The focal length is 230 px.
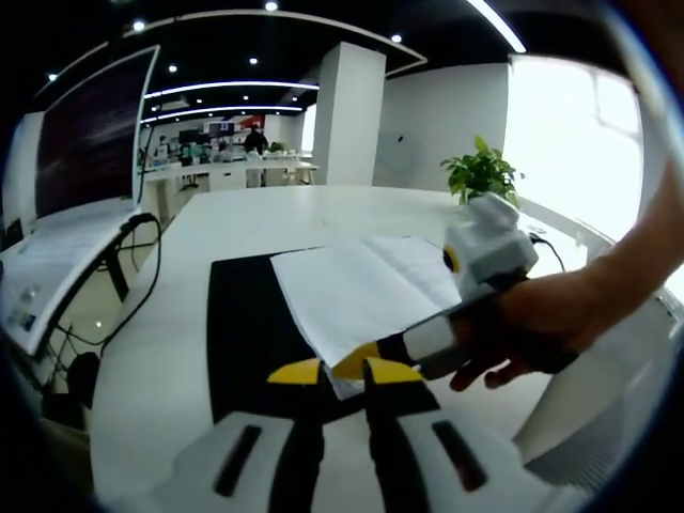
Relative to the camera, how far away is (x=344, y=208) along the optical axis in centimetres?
74.5

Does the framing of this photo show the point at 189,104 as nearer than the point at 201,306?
No

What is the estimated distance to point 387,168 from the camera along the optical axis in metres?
3.702

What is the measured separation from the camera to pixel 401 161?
3396 mm

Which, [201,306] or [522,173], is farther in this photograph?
[522,173]

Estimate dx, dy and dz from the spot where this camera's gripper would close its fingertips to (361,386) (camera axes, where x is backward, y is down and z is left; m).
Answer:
(-0.072, 0.065, -0.013)

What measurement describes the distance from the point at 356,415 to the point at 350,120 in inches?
122.29

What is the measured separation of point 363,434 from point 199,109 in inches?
292.95

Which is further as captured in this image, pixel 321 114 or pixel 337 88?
pixel 321 114

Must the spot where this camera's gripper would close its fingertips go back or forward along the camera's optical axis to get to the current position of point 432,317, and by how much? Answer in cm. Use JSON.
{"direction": "forward", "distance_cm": 2.2}

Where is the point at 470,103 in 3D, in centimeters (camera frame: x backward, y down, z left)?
(-209.7, -200.8, -165.8)

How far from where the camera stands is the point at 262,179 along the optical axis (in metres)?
4.477

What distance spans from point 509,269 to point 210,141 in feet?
18.329

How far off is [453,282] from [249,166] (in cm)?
247.1

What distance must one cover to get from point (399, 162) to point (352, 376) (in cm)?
378.5

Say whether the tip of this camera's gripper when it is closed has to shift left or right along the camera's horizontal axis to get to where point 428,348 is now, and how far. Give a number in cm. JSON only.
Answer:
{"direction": "right", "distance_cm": 5.0}

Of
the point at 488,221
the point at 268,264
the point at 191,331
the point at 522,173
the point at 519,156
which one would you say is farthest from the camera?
the point at 519,156

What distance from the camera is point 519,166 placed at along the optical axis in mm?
1799

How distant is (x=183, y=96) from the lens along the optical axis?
139.30 inches

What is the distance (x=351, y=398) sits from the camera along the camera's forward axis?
0.177m

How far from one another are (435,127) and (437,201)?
235.4 cm

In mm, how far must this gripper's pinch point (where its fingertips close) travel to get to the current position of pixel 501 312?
100

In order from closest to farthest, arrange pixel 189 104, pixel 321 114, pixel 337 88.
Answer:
1. pixel 337 88
2. pixel 321 114
3. pixel 189 104

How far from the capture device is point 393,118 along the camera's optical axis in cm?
336.4

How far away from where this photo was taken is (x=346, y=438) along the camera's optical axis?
0.139 metres

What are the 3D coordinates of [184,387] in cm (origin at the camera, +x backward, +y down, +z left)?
(-15.0, 12.9, 15.7)

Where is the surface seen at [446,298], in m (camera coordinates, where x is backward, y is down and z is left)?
(-0.313, 0.065, -0.154)
